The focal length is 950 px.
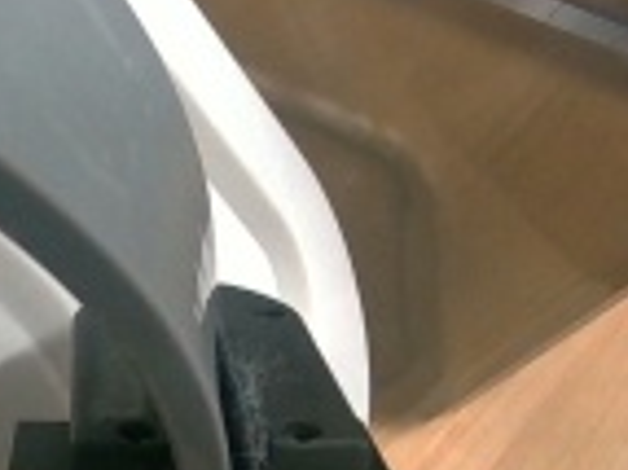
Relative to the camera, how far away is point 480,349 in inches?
10.92

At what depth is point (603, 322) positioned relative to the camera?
34.2 centimetres

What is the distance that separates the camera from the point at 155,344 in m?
0.071

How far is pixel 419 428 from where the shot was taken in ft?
0.892

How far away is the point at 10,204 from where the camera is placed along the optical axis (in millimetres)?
59

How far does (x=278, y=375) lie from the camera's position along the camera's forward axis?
0.091m

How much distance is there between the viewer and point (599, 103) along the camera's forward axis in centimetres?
20.9
